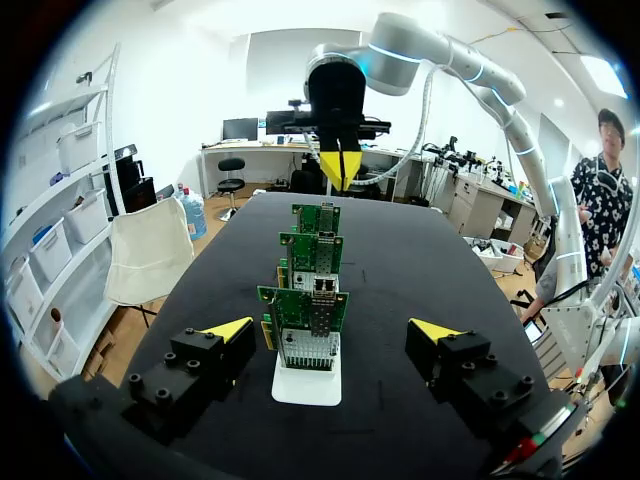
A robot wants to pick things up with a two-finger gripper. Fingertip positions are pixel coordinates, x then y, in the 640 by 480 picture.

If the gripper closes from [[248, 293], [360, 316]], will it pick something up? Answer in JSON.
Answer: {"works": true}

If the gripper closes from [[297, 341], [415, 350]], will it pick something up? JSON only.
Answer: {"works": false, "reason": "misses"}

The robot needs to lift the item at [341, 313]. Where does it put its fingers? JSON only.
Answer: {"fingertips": [[247, 303], [358, 313]]}

